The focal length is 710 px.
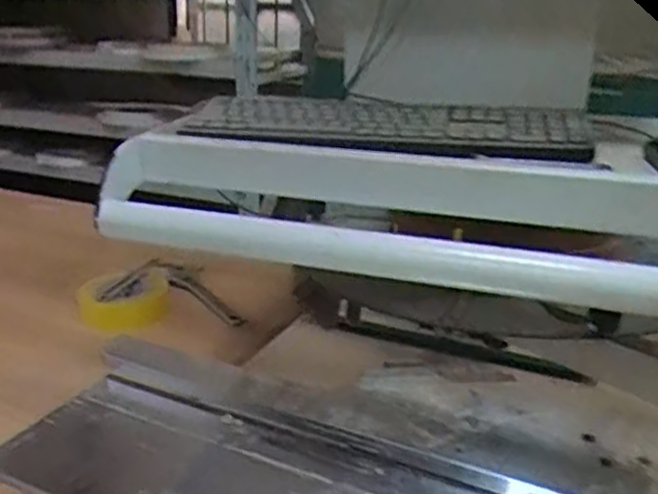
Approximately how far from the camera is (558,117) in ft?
2.442

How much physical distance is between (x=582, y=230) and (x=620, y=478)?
8.54 inches

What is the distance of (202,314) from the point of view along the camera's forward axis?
1.200 meters

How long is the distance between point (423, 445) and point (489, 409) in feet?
0.272

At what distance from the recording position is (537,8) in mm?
812

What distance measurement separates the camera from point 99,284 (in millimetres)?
1127

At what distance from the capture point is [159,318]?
117.8 cm

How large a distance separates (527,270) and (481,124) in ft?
0.662

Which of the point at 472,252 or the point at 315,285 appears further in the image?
the point at 315,285

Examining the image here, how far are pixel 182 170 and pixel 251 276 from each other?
638mm

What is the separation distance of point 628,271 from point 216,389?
59.2 cm

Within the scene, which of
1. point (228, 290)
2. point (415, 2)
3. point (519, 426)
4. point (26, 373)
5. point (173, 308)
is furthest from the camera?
point (228, 290)

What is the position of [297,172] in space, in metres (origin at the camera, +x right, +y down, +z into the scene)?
(-0.034, -0.081, 0.768)

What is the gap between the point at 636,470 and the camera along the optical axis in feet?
2.069

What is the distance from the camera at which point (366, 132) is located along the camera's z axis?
725 mm

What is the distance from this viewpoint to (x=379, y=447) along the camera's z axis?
67.0cm

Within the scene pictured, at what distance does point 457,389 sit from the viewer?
726 mm

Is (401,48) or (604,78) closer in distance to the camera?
(401,48)

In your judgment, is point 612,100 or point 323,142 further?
point 612,100

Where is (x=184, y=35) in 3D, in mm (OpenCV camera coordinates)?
(-564, -825, 2751)

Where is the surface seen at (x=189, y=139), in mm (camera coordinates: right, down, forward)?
(-145, -112, 732)

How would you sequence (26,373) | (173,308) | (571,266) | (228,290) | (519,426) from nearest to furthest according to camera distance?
(571,266), (519,426), (26,373), (173,308), (228,290)

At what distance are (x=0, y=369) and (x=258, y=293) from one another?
19.69 inches
